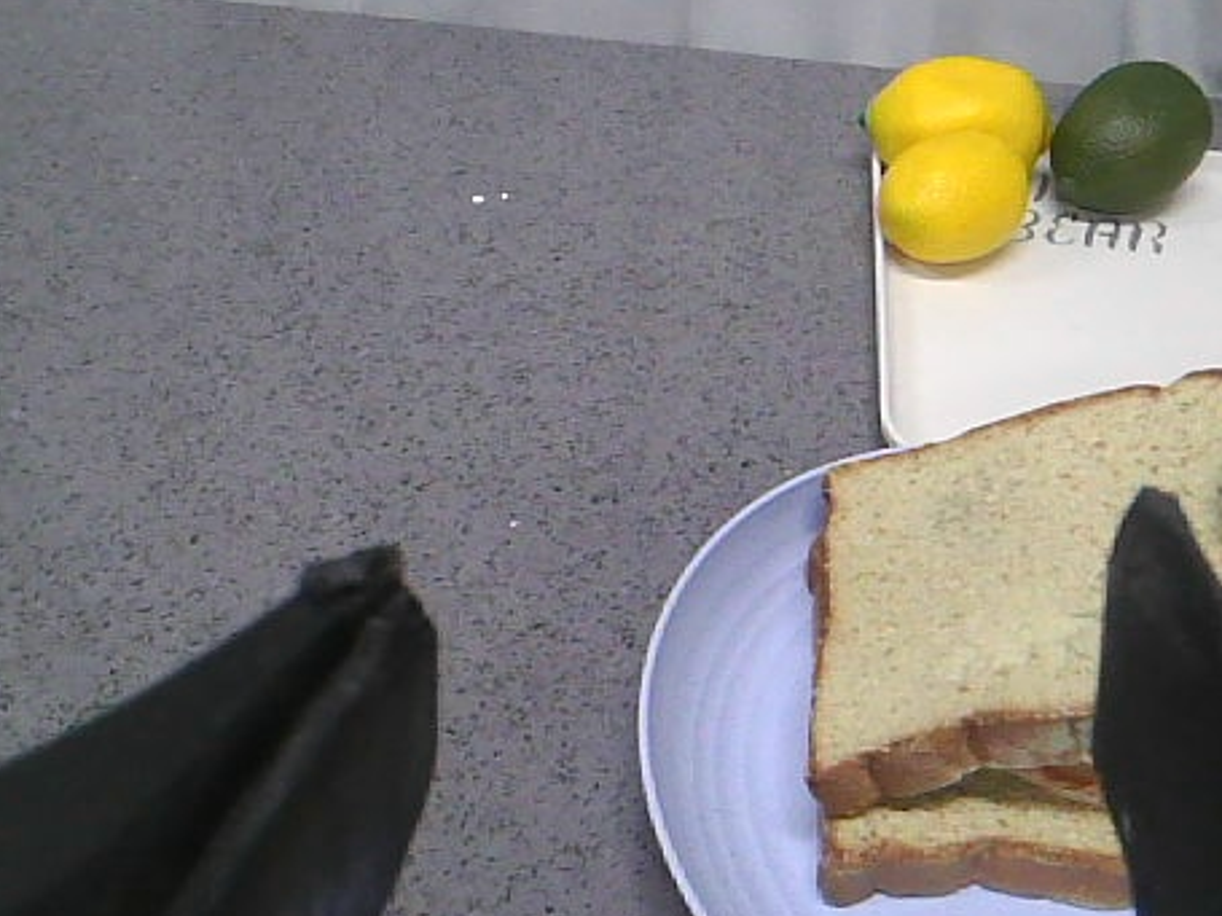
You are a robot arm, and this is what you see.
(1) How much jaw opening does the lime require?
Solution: 72mm
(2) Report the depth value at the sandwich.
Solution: 352mm
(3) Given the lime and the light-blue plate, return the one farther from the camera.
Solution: the lime
